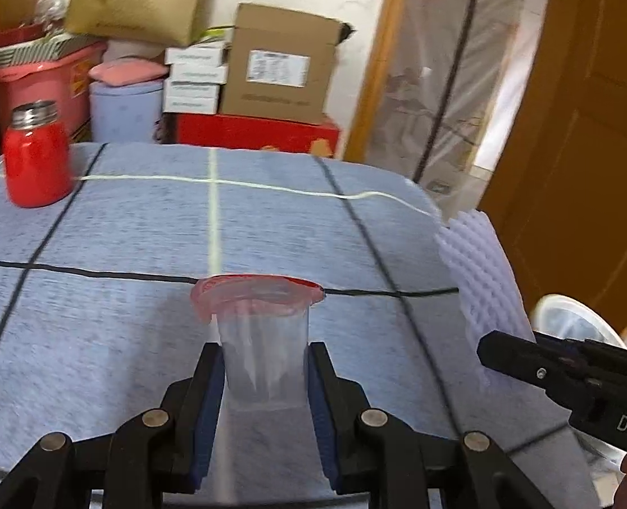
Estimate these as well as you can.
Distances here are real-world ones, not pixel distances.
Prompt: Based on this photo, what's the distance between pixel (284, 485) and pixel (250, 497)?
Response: About 19 millimeters.

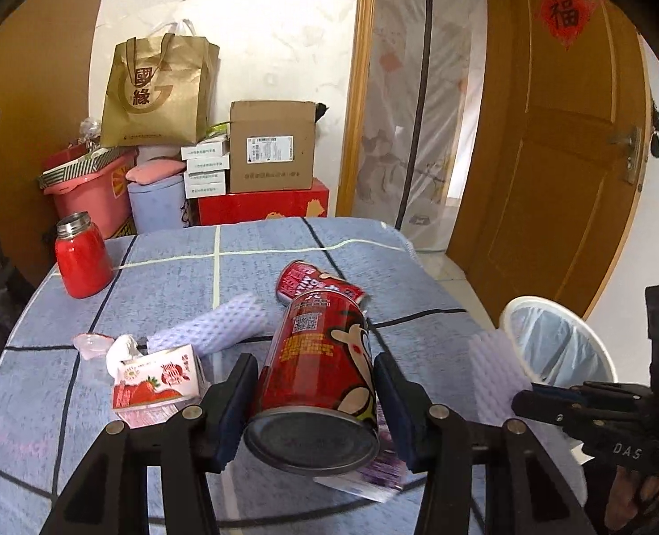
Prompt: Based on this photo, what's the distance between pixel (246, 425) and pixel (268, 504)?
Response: About 101 millimeters.

